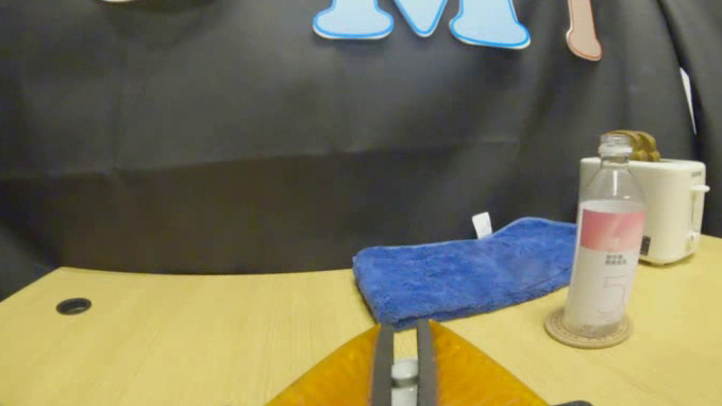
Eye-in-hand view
Prompt: How far away from the viewer does the spot at pixel [671, 88] sit?
Response: 0.583m

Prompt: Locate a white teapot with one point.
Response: can't see any white teapot

Prompt: Give a pixel on a wooden table, and its distance along the optical axis in metres.
Response: [177, 350], 0.276m

